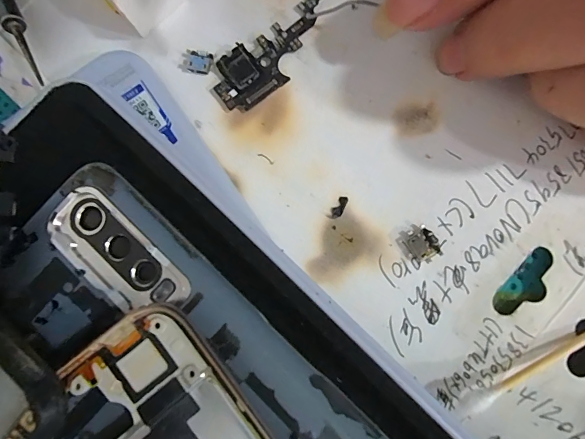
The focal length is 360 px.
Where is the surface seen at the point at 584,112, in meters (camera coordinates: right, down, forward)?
(0.064, -0.024, 0.079)

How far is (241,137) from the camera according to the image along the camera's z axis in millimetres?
113

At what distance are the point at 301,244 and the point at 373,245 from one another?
2.1cm

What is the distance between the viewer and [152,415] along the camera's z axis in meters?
0.081

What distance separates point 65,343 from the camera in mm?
91

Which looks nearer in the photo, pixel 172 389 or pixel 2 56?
pixel 172 389

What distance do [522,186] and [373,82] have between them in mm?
53

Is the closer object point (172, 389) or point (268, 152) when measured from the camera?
point (172, 389)

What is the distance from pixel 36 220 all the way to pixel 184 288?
0.045 m

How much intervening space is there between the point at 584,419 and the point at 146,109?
146 mm

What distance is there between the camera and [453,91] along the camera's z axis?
109mm

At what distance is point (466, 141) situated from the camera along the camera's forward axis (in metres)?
0.106

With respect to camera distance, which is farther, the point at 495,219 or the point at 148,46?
the point at 148,46

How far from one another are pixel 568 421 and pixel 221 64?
13.9 cm

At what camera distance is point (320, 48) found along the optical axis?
0.374 feet

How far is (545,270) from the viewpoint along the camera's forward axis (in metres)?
0.097

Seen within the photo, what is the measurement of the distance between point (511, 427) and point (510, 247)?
4.8 cm

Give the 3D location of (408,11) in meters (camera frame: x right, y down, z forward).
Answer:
(0.029, -0.052, 0.091)

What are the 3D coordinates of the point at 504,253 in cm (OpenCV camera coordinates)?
(5.8, 0.9, 9.8)

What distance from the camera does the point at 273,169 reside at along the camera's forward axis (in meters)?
0.110

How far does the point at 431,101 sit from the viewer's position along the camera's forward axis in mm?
109
